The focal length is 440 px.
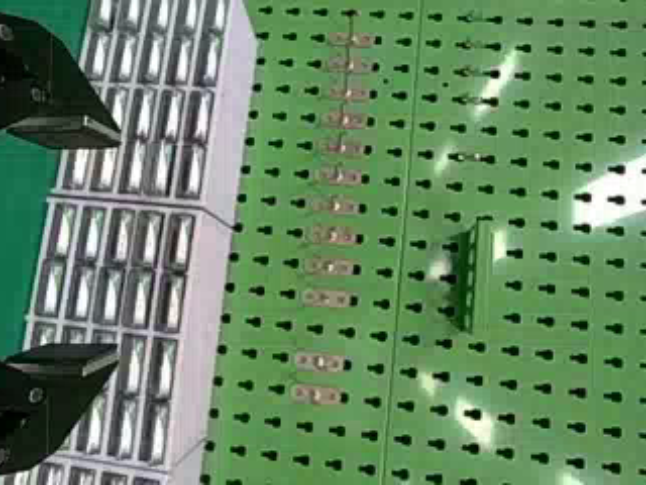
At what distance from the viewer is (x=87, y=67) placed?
0.606 metres

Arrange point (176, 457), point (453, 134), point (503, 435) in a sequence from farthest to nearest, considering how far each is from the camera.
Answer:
point (453, 134), point (503, 435), point (176, 457)

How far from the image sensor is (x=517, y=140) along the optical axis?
70.9 cm

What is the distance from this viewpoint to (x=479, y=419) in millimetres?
652

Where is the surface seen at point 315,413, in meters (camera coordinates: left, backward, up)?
(0.011, -0.663, -0.261)

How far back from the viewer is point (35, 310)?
54.9 cm

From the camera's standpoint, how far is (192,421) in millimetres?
601

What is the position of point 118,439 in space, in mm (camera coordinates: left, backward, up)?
(254, -524, -244)

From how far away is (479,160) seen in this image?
2.369ft

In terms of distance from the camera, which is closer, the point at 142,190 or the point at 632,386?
the point at 142,190

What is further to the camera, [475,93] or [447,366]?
[475,93]

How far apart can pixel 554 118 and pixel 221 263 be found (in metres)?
0.578

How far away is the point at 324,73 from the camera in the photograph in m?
0.746

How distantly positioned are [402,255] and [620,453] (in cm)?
41.7

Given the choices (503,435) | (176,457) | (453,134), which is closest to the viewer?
(176,457)

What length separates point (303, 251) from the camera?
701 mm

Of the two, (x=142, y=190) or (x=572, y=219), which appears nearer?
(x=142, y=190)

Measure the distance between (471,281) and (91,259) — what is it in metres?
0.520

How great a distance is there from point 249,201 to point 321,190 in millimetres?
121

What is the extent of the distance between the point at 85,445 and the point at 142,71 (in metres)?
0.498

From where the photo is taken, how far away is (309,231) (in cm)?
70.5

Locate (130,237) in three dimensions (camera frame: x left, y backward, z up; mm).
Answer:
(250, -555, 7)

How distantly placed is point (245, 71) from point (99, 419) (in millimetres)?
544
